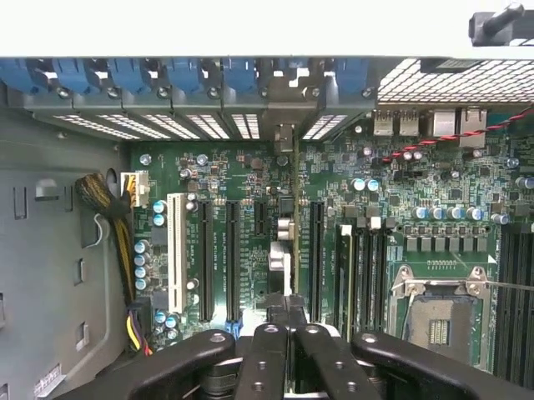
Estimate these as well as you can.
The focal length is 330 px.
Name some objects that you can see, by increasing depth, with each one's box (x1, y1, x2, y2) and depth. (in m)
blue plastic clip: [222, 58, 257, 92]; 0.118 m
blue plastic clip: [163, 58, 203, 93]; 0.118 m
blue plastic clip: [335, 58, 369, 94]; 0.118 m
blue plastic clip: [108, 58, 152, 94]; 0.119 m
blue plastic clip: [0, 58, 49, 94]; 0.119 m
blue plastic clip: [53, 58, 101, 94]; 0.119 m
black yellow cable bundle: [75, 173, 135, 306]; 0.174 m
black yellow cable bundle: [126, 312, 153, 356]; 0.208 m
red black twisted wire: [382, 103, 534, 162]; 0.221 m
green motherboard: [131, 124, 534, 371]; 0.238 m
blue plastic clip: [225, 320, 243, 340]; 0.244 m

